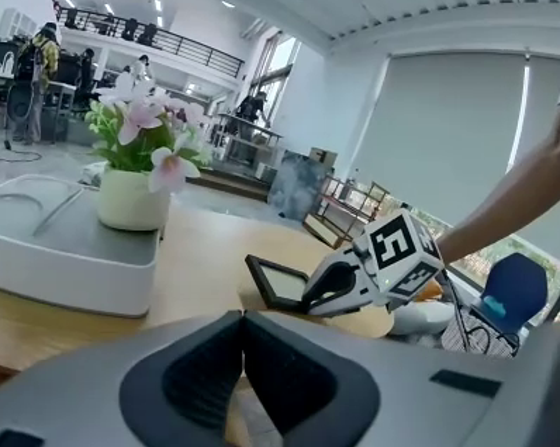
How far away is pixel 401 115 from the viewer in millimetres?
2228

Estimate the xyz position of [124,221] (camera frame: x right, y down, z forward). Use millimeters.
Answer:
(-194, 1, 224)

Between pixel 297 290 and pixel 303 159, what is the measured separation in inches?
89.44

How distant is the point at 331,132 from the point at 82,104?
13.009 feet

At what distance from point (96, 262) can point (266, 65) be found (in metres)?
6.612

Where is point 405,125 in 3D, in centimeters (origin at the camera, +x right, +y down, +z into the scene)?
(147.7, -107.5, 218.1)

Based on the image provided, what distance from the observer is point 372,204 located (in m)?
2.424

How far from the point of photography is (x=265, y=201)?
10.051ft

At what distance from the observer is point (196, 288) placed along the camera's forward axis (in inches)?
12.74

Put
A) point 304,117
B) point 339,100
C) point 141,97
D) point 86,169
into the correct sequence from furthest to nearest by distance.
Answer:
1. point 304,117
2. point 339,100
3. point 86,169
4. point 141,97

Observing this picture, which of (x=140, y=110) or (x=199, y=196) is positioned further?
(x=199, y=196)

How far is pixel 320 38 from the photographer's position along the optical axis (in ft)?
9.018

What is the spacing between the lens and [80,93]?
201.6 cm

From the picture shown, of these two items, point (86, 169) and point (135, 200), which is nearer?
point (135, 200)

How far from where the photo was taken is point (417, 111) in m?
2.062

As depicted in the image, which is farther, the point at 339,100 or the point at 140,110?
the point at 339,100

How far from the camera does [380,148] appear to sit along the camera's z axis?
2450 millimetres

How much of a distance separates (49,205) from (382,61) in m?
3.373

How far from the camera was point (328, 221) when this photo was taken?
2.719 m

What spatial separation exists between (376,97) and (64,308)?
330.0cm

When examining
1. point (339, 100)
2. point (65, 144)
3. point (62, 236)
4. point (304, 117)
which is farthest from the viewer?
point (304, 117)

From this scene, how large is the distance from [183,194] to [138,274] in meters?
1.985

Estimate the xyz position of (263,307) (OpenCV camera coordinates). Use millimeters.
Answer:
(-25, 145, 359)
